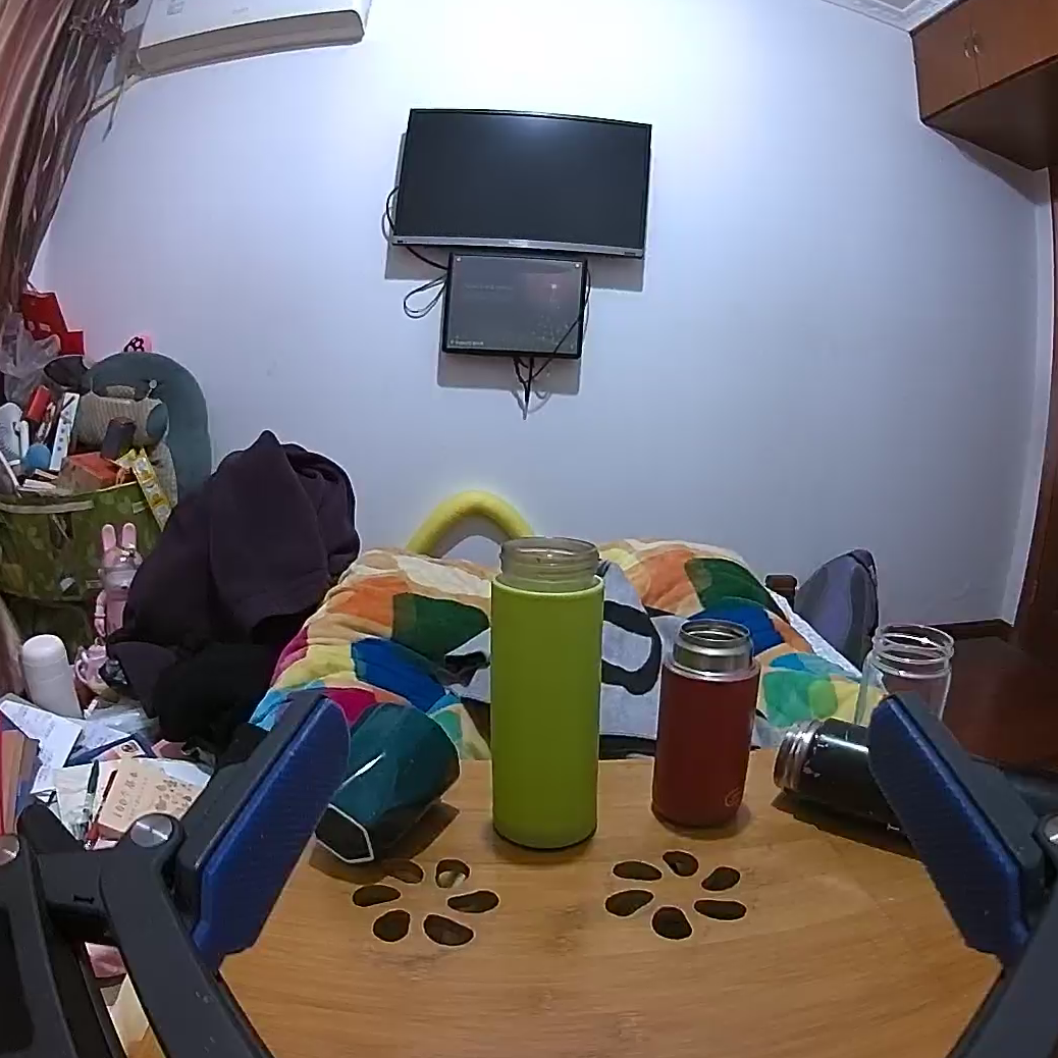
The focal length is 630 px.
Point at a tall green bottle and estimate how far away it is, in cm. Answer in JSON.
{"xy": [546, 697], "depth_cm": 32.4}
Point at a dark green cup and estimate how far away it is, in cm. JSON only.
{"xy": [388, 784], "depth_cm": 30.4}
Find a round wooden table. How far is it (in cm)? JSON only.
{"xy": [590, 1013], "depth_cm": 21.1}
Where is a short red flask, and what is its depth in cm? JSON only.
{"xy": [704, 725], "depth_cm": 35.2}
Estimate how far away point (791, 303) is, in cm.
188.0
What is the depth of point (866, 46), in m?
1.72
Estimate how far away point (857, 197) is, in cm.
184.3
